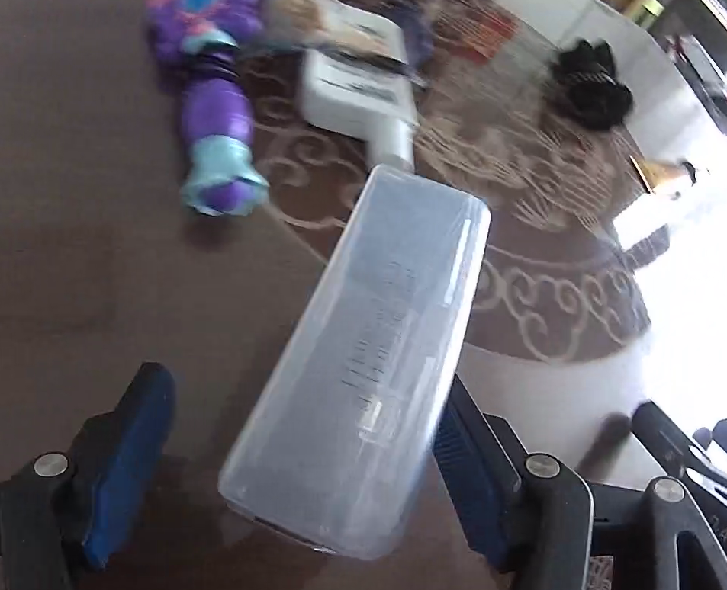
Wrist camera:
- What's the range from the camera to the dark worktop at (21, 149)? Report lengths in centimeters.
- 13.3 centimeters, roughly.
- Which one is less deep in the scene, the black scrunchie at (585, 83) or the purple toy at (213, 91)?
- It looks like the purple toy is nearer.
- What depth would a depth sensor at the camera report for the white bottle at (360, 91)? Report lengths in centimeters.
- Depth: 19.1 centimeters.
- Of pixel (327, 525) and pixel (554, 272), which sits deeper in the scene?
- Pixel (554, 272) is farther.
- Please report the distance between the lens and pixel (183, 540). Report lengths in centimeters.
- About 11.3 centimeters.
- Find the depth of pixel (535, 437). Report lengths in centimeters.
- About 17.8 centimeters.
